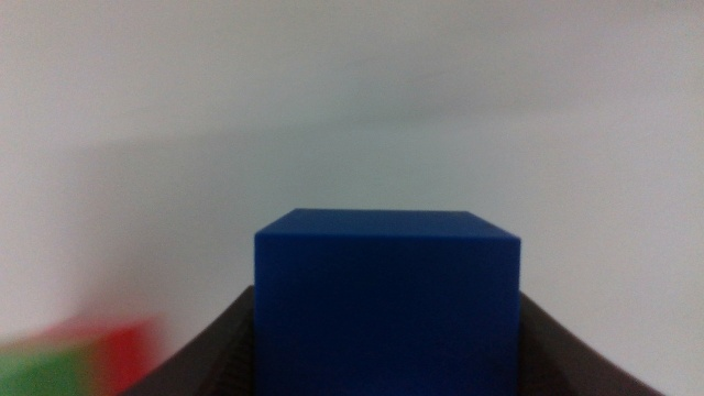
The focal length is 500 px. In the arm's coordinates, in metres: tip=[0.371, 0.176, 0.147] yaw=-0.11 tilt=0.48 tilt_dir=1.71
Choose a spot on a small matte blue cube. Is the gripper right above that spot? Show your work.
Small matte blue cube: pixel (387, 284)
Where the gripper would land: (379, 329)
Error right in the picture ≈ 0.003 m
Error up in the picture ≈ 0.011 m
Picture right, in the arm's axes = (cos(yaw), sin(yaw)) = (cos(-0.11), sin(-0.11)) = (0.994, -0.110)
Picture up, in the arm's axes = (-sin(yaw), cos(yaw)) = (0.110, 0.994)
Move = error right * picture right + error up * picture up = 0.003 * (0.994, -0.110) + 0.011 * (0.110, 0.994) = (0.004, 0.011) m
Target = tip + move = (0.371, 0.176) + (0.004, 0.011) = (0.375, 0.187) m
Distance to move = sqrt(0.004^2 + 0.011^2) = 0.012 m
Lined up (within 0.02 m)? 0.012 < 0.02, so yes
